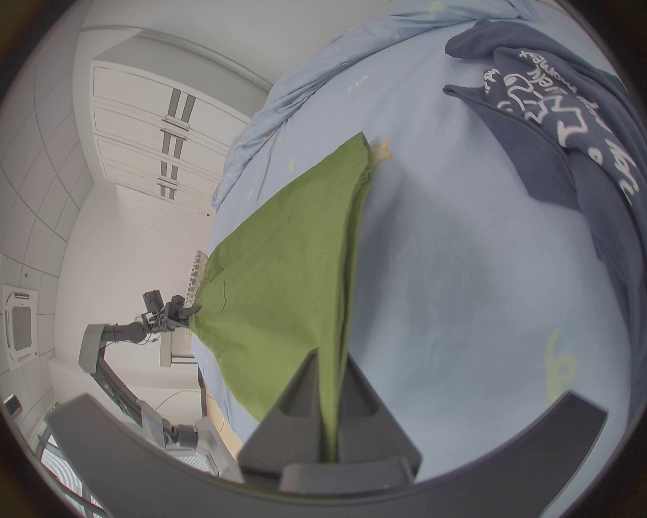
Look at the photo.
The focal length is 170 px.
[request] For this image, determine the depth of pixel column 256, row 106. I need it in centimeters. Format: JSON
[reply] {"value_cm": 97.3}
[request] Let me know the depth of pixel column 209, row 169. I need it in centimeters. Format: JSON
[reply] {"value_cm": 134.5}
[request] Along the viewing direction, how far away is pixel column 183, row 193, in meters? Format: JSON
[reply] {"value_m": 1.607}
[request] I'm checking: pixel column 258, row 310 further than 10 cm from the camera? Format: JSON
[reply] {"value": true}
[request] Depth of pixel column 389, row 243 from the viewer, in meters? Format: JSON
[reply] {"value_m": 0.137}
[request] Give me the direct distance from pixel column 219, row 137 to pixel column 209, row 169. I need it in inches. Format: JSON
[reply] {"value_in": 16.4}
